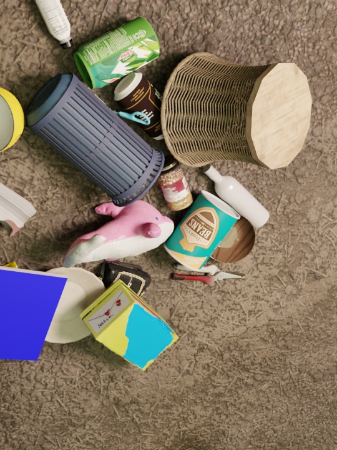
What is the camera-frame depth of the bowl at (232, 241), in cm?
130.3
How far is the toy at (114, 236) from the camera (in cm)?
117.2
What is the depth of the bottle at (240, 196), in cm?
127.0
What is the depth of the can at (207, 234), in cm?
123.4
